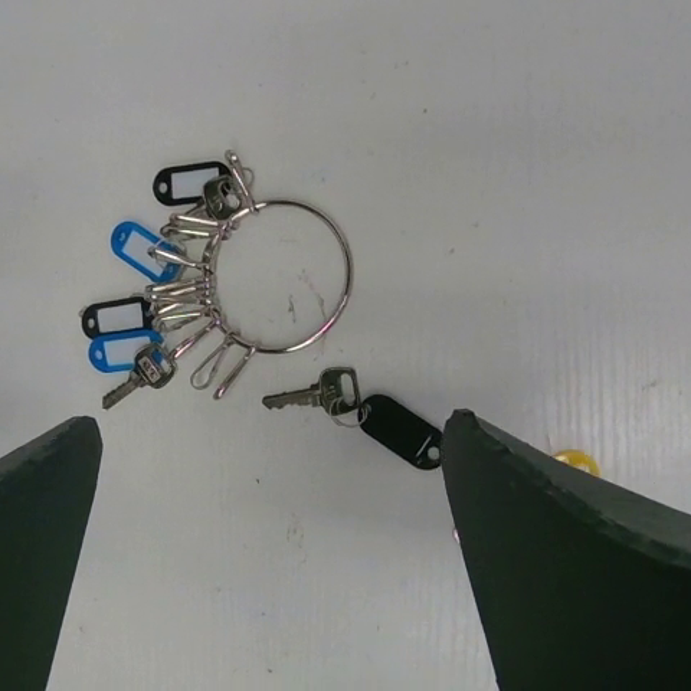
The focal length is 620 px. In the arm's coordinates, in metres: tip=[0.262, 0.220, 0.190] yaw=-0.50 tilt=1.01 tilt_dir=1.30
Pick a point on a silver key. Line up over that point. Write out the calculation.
Silver key: pixel (153, 370)
Spot straight below the gripper: (389, 413)
Error right in the image ≈ -0.132 m
Error up in the image ≈ 0.025 m
Image right, in the arm's axes = (cos(yaw), sin(yaw)) = (cos(-0.50), sin(-0.50)) = (0.878, -0.479)
Image up, in the arm's axes = (-sin(yaw), cos(yaw)) = (0.479, 0.878)
Move = error right × image right + error up × image up = -0.132 × (0.878, -0.479) + 0.025 × (0.479, 0.878) = (-0.104, 0.085) m
Goal = tip + move = (0.262, 0.220) + (-0.104, 0.085) = (0.158, 0.305) m
Distance to move = √((-0.104)² + 0.085²) = 0.134 m
Lined up to begin with (within 0.02 m)? 0.134 ≥ 0.02, so no
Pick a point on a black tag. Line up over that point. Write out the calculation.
Black tag: pixel (411, 438)
Spot straight below the gripper: (389, 413)
Error right in the image ≈ 0.010 m
Error up in the image ≈ -0.012 m
Image right, in the arm's axes = (cos(yaw), sin(yaw)) = (cos(-0.50), sin(-0.50)) = (0.878, -0.479)
Image up, in the arm's axes = (-sin(yaw), cos(yaw)) = (0.479, 0.878)
Move = error right × image right + error up × image up = 0.010 × (0.878, -0.479) + (-0.012) × (0.479, 0.878) = (0.003, -0.015) m
Goal = tip + move = (0.262, 0.220) + (0.003, -0.015) = (0.265, 0.205) m
Distance to move = √(0.003² + (-0.015)²) = 0.015 m
Lined up to begin with (within 0.02 m)? 0.015 < 0.02, so yes
